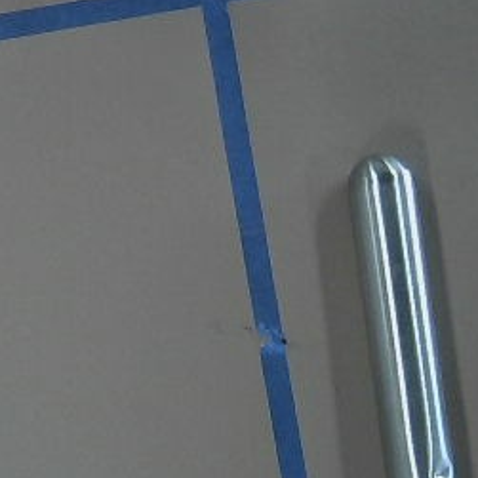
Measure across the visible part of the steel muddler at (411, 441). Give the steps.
True size ≈ 2.7 cm
Opposite edges: (382, 445), (456, 436)
Size in the image = √((456 - 382)² + (445 - 436)²) = 75 px
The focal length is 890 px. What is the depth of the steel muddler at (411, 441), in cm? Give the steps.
Distance from the camera = focal length × true size / size in the image = 890 × 2.7 / 75 = 32.0 cm
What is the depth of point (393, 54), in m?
0.342
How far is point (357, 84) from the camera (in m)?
0.342
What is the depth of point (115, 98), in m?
0.343
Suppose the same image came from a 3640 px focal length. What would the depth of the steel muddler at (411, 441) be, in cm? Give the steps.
Distance from the camera = focal length × true size / size in the image = 3640 × 2.7 / 75 = 131.0 cm
